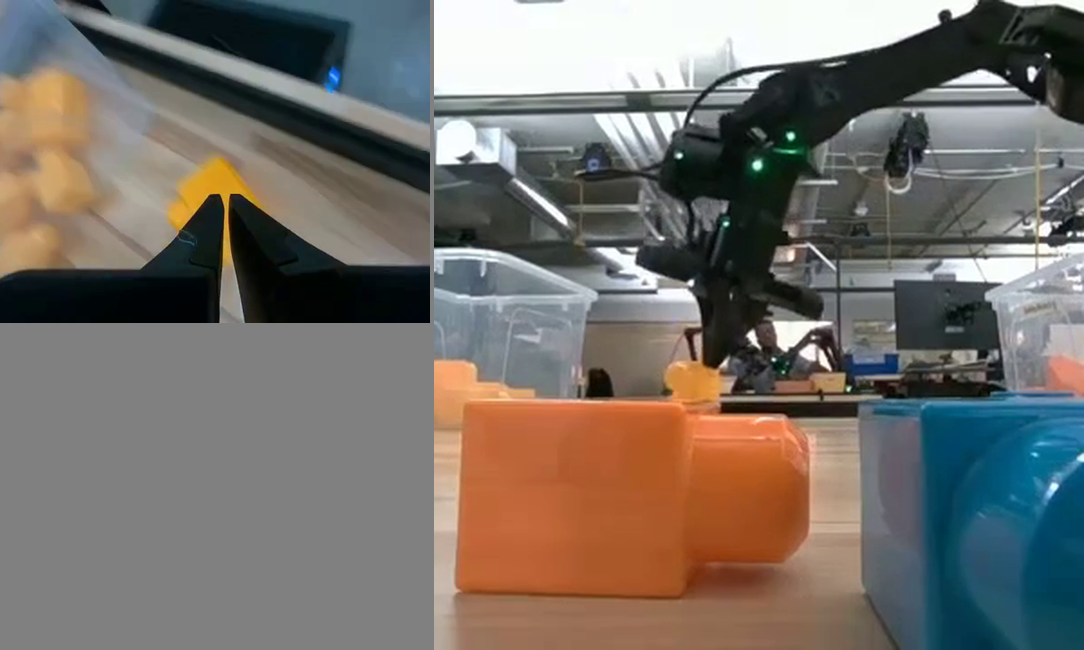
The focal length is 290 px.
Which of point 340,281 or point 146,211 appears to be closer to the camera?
point 340,281

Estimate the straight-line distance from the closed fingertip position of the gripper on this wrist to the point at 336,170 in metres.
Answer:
0.109

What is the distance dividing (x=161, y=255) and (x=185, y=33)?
0.667ft

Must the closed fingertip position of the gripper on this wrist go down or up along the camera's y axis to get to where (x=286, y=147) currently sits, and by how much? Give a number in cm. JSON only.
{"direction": "up", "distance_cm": 2.7}

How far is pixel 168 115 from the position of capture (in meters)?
0.227

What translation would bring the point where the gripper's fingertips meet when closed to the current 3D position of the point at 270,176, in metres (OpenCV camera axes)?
(0.032, -0.008, 0.090)

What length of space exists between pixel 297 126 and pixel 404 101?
6.5 cm

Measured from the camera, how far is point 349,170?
18.8 cm

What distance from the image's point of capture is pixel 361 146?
0.183m

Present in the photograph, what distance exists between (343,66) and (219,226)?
0.165 meters

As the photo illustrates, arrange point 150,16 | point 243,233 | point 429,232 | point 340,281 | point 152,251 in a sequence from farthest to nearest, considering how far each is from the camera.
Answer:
point 150,16, point 152,251, point 429,232, point 243,233, point 340,281

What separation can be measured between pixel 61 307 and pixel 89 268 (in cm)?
21.5

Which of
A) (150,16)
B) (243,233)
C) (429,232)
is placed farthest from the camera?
(150,16)

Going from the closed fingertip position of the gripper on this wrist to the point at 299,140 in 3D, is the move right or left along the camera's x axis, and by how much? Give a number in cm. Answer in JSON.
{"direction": "right", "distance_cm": 5.1}

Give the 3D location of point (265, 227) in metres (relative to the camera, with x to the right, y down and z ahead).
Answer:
(0.013, 0.017, 0.078)

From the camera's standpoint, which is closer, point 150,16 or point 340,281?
point 340,281

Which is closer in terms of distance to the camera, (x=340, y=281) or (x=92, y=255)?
(x=340, y=281)

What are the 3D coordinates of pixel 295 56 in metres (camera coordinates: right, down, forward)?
(0.055, -0.072, 0.201)

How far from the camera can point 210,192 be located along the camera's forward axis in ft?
0.579

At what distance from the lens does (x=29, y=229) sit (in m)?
0.241

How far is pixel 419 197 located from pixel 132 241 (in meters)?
0.193

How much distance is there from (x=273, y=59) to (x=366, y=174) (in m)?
0.097

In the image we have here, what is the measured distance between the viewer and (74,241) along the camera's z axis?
0.231m

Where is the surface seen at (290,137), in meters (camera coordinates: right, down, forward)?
(0.051, -0.016, 0.201)

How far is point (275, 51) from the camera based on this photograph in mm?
205

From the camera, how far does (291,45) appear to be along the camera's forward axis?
0.204 metres

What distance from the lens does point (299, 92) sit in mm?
189
